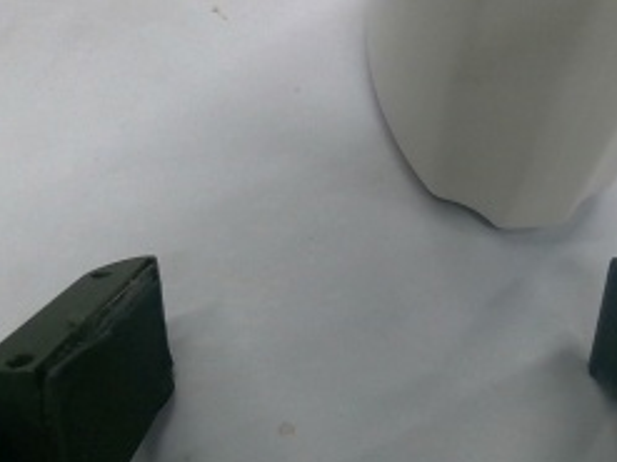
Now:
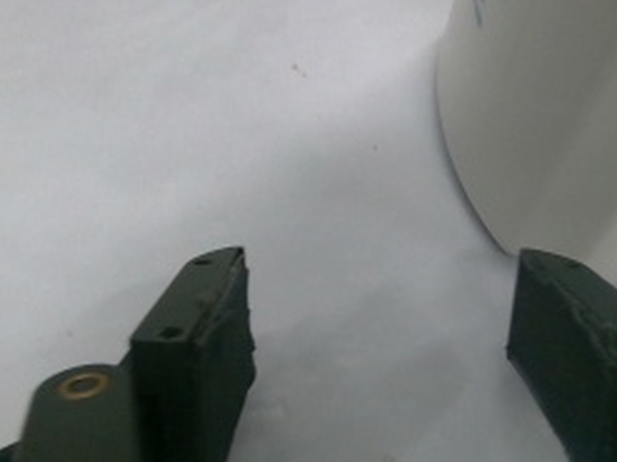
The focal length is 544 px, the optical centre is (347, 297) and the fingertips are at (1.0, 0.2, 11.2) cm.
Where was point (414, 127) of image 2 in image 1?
[340, 68]
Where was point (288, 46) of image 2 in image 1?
out of view
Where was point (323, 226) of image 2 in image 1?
[234, 173]
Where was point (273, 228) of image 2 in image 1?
[179, 177]
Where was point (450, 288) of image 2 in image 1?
[371, 235]
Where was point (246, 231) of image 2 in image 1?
[149, 179]
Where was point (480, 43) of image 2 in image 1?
out of view
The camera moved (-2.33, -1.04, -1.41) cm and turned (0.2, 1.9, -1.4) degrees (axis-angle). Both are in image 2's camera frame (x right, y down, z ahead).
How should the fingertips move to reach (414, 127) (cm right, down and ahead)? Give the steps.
In image 1: (340, 68)
Lens distortion: small
Corrected for the turn = (340, 68) rotated by (-0.2, -1.9, 1.4) degrees = (328, 70)
Parallax in x = 328 − 414 = -86 px
Pixels from centre = 328 − 347 = -19 px
Depth = (focal length × move right − pixels from centre × move ahead) ÷ parallax = (544 × (-2.33) − (-19) × (-1.41)) ÷ (-86) = (-1267.52 − 26.79) ÷ (-86) = -1294.31 ÷ (-86) = 15.1 cm
Right of the camera = (x − centre x) × depth ÷ focal length = (414 − 347) × 15.1 ÷ 544 = 1.9 cm
Down from the camera = (y − centre y) × depth ÷ focal length = (127 − 297) × 15.1 ÷ 544 = -4.7 cm
Offset = (right, down, depth) − fingertips = (1.9, -4.7, 15.1) − (1.0, 0.2, 11.2) = (0.9, -4.9, 3.9) cm
If I closed now, would that point be between the fingertips? no
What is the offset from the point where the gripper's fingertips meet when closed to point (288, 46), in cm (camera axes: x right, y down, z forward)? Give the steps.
In image 1: out of view, so can't triangulate
Estimated depth ≈ 16.4 cm
Right of the camera = (x − centre x) × depth ÷ focal length = (288 − 347) × 16.4 ÷ 544 = -1.8 cm
Down from the camera = (y − centre y) × depth ÷ focal length = (46 − 297) × 16.4 ÷ 544 = -7.6 cm
Offset = (right, down, depth) − fingertips = (-1.8, -7.6, 16.4) − (1.0, 0.2, 11.2) = (-2.8, -7.8, 5.2) cm
If I closed now, would that point be between the fingertips? no
